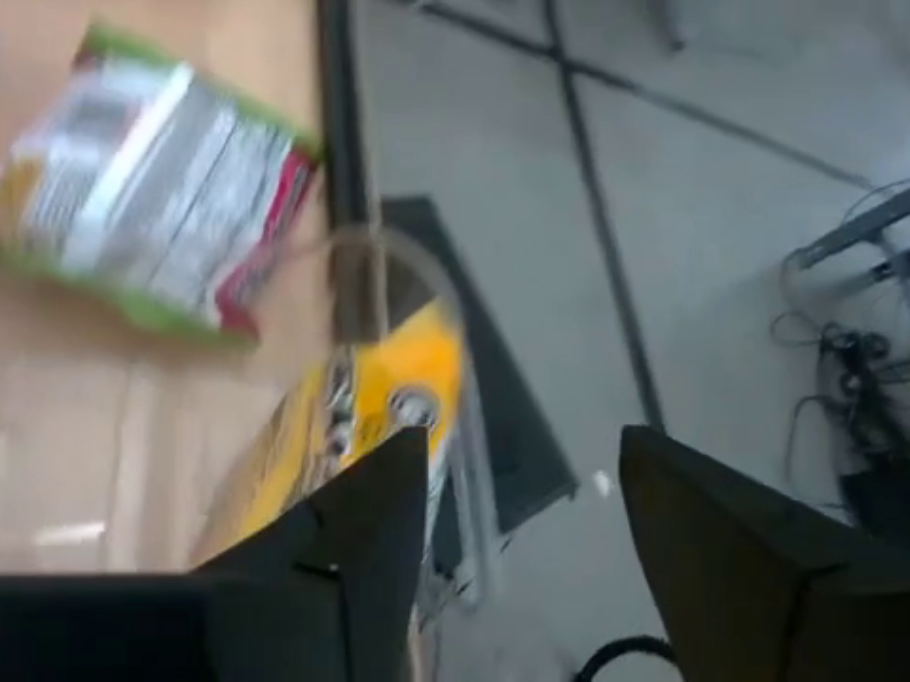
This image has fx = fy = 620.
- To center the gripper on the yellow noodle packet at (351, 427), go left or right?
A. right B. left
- B. left
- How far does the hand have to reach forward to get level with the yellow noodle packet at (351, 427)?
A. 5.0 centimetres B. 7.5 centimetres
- A. 5.0 centimetres
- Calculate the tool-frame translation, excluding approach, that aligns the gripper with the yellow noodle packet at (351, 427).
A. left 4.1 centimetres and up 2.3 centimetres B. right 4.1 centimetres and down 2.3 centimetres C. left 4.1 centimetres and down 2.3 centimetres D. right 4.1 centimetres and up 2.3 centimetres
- C. left 4.1 centimetres and down 2.3 centimetres
